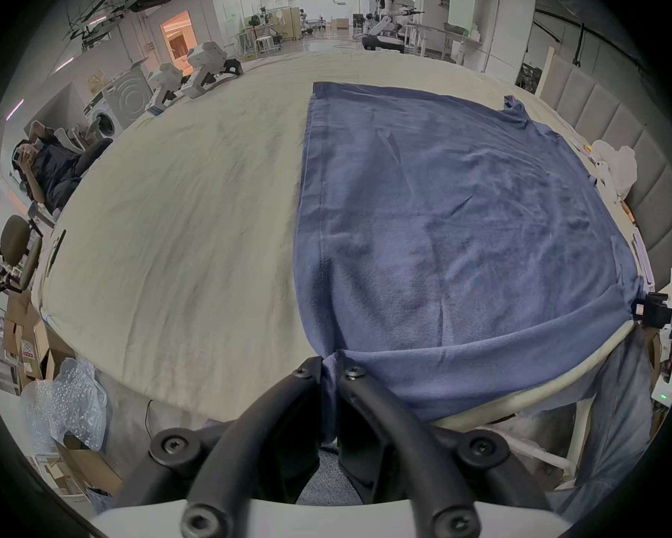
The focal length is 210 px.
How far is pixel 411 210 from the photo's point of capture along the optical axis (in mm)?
164

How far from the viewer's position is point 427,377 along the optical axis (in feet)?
0.37

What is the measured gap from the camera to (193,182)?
7.63 inches

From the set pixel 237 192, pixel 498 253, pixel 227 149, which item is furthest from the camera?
pixel 227 149

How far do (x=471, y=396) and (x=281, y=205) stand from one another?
0.20m

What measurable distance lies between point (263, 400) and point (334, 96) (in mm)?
388

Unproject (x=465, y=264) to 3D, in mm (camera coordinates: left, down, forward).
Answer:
(-99, -3, 144)

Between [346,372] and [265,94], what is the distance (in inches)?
18.10

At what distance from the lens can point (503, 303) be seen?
0.426 feet

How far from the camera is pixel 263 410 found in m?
0.06

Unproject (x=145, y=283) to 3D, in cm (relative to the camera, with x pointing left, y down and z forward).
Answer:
(17.3, 1.4, 14.2)

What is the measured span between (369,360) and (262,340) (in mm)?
67

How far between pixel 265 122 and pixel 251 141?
5.2cm

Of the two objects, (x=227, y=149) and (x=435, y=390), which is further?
(x=227, y=149)

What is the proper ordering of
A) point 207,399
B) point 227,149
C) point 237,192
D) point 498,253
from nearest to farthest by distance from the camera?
point 207,399 → point 498,253 → point 237,192 → point 227,149

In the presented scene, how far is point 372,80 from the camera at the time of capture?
322 mm

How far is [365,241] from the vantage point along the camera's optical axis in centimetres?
15.2

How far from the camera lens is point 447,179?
0.596 ft

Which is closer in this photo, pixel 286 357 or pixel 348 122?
pixel 286 357

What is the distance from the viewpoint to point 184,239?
0.16 meters

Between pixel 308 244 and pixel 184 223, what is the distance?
5.07 inches

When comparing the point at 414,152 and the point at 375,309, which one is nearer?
the point at 375,309

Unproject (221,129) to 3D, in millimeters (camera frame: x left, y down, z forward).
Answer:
(172, -211, 246)
